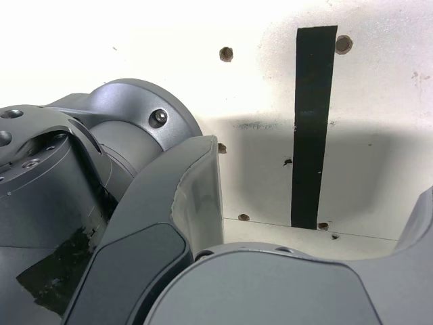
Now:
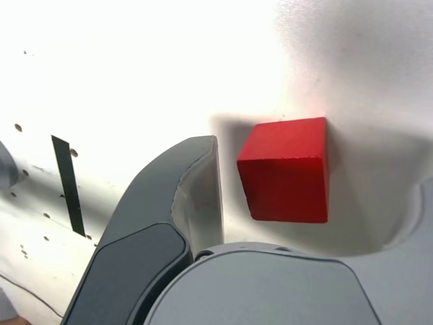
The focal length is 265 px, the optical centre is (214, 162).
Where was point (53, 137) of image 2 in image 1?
[301, 31]
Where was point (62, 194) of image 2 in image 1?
[289, 158]
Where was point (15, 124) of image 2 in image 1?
[222, 50]
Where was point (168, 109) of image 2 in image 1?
out of view
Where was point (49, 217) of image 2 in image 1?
[247, 219]
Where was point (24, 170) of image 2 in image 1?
[217, 146]
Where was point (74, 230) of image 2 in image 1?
[293, 225]
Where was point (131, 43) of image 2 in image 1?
out of view
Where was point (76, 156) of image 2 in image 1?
[346, 50]
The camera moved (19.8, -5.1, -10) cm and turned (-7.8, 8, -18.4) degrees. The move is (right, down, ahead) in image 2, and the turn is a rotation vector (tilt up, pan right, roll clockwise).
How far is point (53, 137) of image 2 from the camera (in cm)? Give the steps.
Match in image 1: (301, 31)
Lens distortion: small
Corrected for the turn = (301, 31) rotated by (7.8, -8, 18.4) degrees = (310, 21)
Shift in x = 310 - 53 = 257 px
Pixels from centre = 310 - 214 = 96 px
Depth = (focal length × move right - pixels from centre × move ahead) / shift = (265 × 19.8 - 96 × (-10)) / 257 = (5247 - (-960)) / 257 = 6207 / 257 = 24.2 cm
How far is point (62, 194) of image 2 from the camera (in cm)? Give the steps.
Match in image 1: (289, 158)
Lens distortion: small
Corrected for the turn = (289, 158) rotated by (7.8, -8, 18.4) degrees = (254, 140)
Shift in x = 254 - 62 = 192 px
Pixels from centre = 254 - 214 = 40 px
Depth = (focal length × move right - pixels from centre × move ahead) / shift = (265 × 19.8 - 40 × (-10)) / 192 = (5247 - (-400)) / 192 = 5647 / 192 = 29.4 cm
